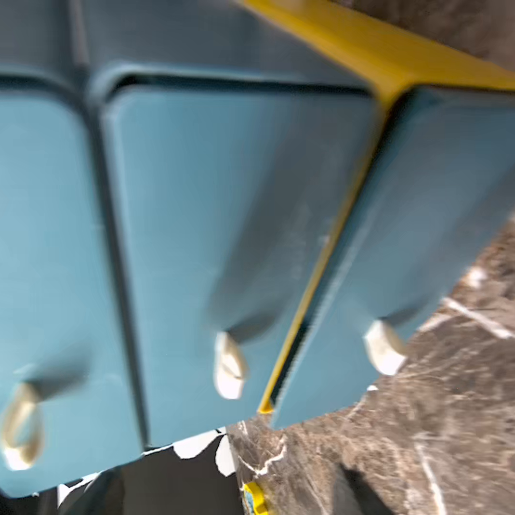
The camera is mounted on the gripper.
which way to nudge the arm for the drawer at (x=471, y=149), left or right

right

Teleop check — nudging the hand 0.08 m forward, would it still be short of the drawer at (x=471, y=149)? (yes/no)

no

